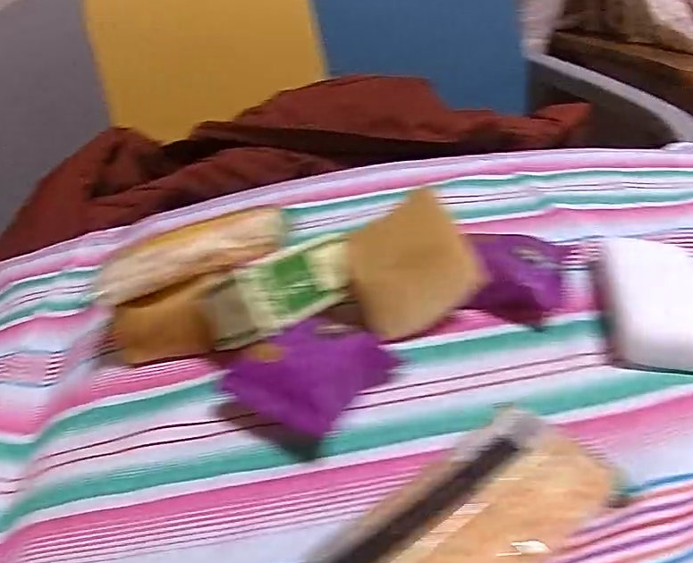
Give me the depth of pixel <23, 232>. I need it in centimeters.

56.0 cm

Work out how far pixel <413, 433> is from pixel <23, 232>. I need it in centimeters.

54.7 cm

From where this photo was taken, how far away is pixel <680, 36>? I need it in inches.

37.2 in

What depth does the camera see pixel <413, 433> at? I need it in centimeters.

20.3 cm

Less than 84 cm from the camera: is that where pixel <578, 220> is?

yes

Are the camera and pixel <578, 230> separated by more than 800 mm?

no

